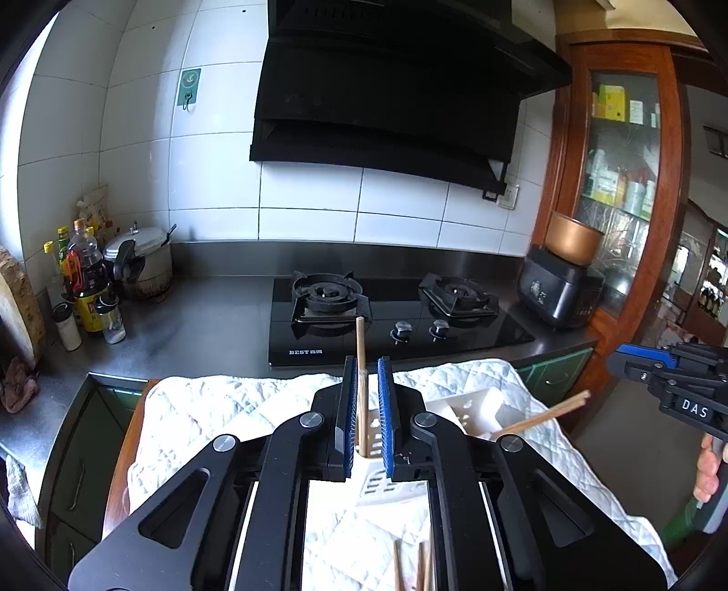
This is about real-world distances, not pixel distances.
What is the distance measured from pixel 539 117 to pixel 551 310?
2.798 ft

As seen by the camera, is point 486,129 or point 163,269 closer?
point 163,269

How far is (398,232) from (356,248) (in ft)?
0.54

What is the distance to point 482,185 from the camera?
903 millimetres

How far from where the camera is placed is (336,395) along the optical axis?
0.10 metres

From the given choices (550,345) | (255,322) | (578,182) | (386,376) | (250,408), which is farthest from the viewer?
(578,182)

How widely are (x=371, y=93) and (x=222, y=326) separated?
755mm

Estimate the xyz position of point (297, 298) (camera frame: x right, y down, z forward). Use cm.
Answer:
(-17.3, 1.0, 68.1)

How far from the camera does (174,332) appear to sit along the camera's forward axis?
0.56 metres

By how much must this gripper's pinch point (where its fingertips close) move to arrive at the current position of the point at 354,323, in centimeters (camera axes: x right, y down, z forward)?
(-3.3, 3.8, 58.1)

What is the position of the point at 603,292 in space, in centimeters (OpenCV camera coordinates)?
(95.5, -0.7, 84.0)

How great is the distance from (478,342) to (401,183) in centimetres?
57.4

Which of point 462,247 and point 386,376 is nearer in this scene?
point 386,376

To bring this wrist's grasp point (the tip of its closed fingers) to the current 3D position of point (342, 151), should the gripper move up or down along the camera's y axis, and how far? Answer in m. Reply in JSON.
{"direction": "up", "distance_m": 0.458}

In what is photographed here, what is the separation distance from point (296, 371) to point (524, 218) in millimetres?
1138

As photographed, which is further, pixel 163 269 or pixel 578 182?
pixel 578 182

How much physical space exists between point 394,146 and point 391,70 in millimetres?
253

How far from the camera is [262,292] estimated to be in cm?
79.5

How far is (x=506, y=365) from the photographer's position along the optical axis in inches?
22.60

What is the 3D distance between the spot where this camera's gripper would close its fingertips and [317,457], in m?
0.06

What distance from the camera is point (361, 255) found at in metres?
0.97

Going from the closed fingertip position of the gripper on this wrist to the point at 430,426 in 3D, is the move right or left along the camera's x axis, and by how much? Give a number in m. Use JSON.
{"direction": "right", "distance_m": 0.019}

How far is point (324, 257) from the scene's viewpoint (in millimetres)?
938

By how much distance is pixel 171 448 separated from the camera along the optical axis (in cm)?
28.9

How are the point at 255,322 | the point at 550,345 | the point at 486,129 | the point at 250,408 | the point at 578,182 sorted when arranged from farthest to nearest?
the point at 578,182 → the point at 486,129 → the point at 550,345 → the point at 255,322 → the point at 250,408

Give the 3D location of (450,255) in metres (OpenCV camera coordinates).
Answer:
(0.325, -0.151, 1.059)

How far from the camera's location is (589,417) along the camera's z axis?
2.917 feet
